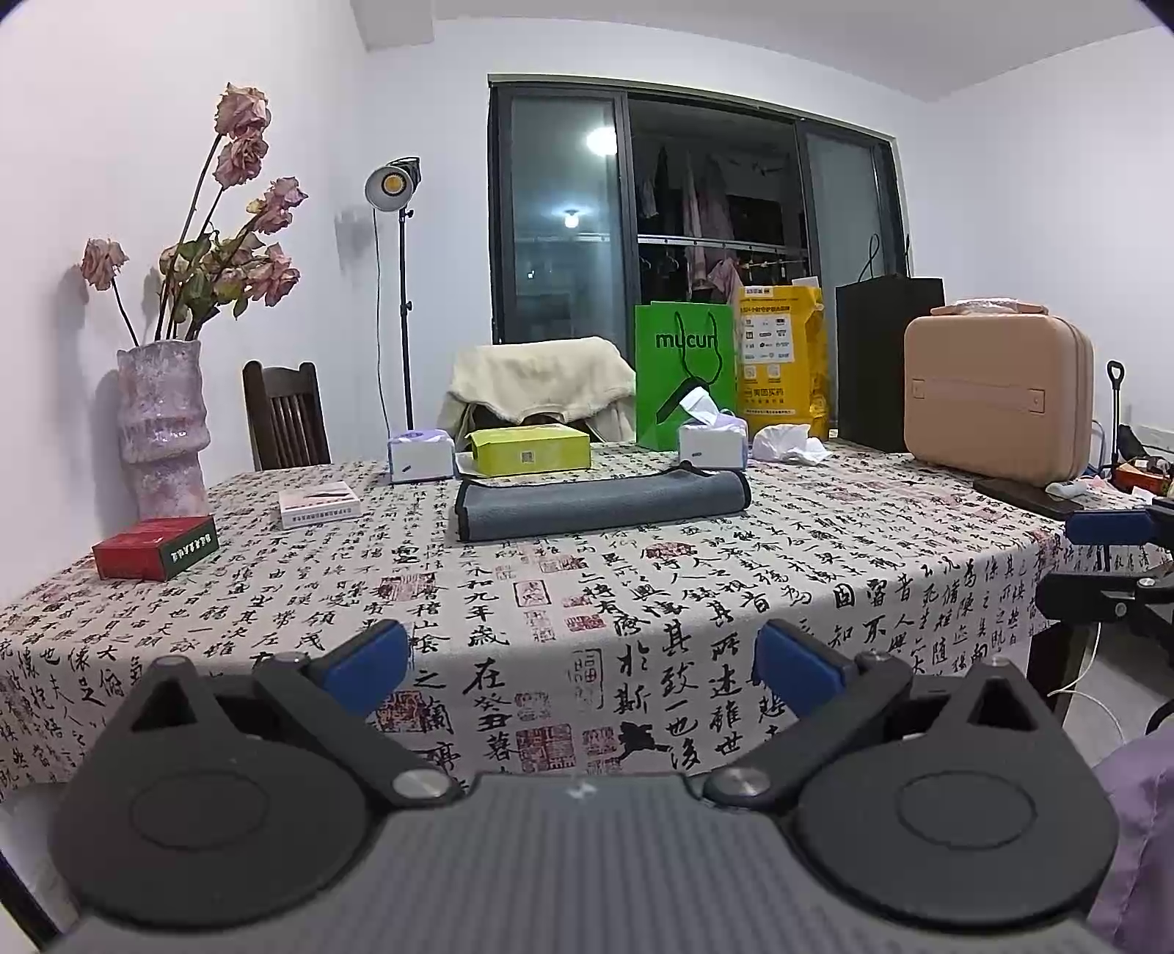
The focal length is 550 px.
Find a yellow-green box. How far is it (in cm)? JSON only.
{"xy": [529, 450], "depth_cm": 81.6}
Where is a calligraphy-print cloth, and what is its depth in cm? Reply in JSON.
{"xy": [588, 624], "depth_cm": 33.3}
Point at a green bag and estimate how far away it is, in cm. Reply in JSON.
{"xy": [687, 370], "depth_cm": 97.5}
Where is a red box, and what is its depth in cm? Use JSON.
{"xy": [156, 547], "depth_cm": 38.5}
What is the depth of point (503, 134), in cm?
217.2
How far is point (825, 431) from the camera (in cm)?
103.0
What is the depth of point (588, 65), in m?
2.096
